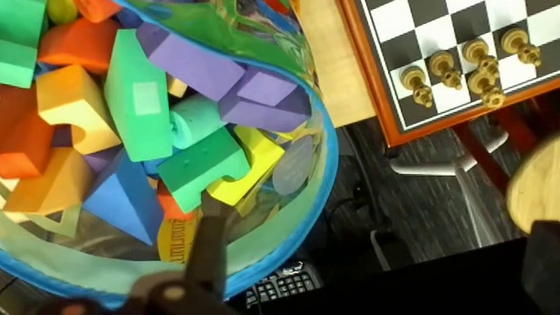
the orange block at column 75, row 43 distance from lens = 42cm
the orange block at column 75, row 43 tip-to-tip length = 5cm
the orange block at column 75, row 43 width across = 4cm
